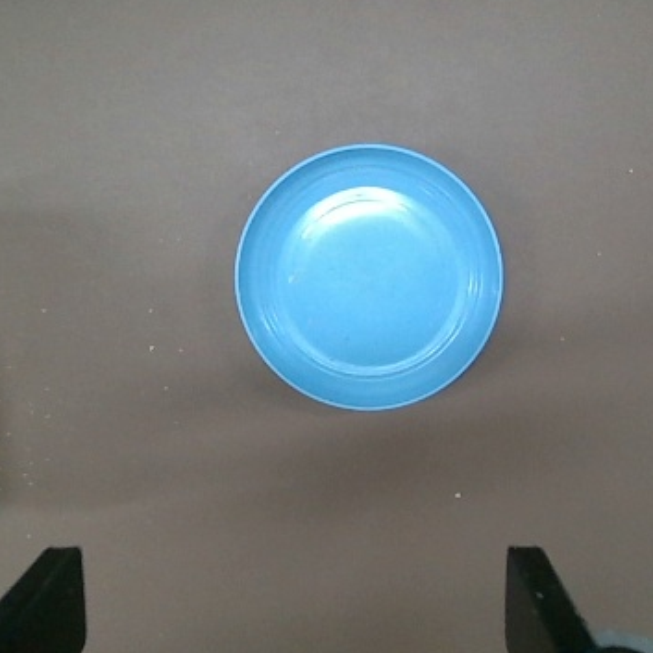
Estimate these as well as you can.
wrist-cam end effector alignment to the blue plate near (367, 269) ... 2.8 cm right and 4.5 cm up
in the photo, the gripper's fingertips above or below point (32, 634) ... above
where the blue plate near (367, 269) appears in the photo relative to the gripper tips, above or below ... above
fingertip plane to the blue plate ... 39.0 cm
